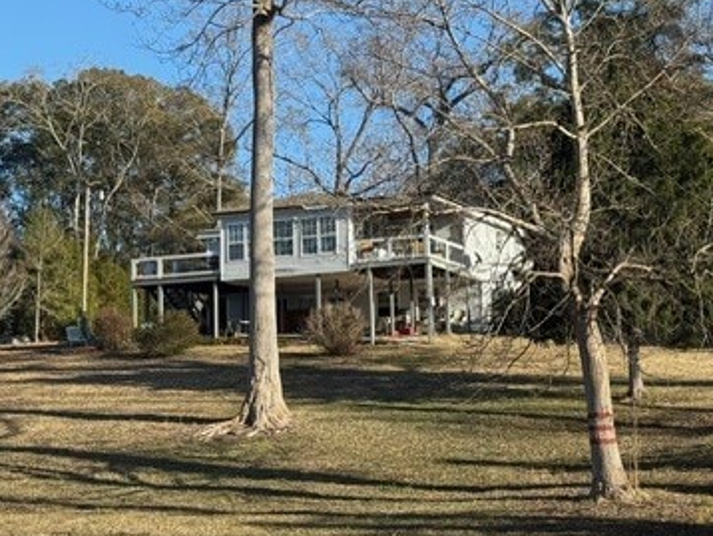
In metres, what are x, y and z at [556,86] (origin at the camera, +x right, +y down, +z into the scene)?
(2.98, -2.70, 20.73)

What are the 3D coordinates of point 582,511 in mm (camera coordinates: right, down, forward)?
(3289, 3536, 20423)

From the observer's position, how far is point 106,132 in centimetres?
7701

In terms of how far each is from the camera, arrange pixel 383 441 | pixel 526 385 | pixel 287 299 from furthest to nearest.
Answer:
pixel 287 299
pixel 526 385
pixel 383 441

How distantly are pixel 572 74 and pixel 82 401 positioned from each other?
58.6ft

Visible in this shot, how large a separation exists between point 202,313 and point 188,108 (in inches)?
874

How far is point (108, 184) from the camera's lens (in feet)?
253

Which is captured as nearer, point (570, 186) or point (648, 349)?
point (570, 186)

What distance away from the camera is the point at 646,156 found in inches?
1076

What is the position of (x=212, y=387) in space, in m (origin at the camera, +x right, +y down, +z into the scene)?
(-3.64, 3.01, 34.99)

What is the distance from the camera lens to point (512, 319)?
2762 centimetres

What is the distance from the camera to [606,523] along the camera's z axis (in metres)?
19.6

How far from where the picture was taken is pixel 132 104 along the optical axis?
76.1 meters

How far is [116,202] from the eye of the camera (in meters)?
77.5

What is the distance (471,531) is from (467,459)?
5.29 metres

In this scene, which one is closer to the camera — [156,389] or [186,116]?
[156,389]

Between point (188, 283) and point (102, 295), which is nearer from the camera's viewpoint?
point (188, 283)

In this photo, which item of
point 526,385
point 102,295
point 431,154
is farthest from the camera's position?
point 102,295

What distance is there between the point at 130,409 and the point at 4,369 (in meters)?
13.1

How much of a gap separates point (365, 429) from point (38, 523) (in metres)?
8.27

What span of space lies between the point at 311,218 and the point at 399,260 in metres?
5.10

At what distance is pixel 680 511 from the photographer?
2010 centimetres

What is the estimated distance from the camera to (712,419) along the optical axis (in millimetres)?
27383
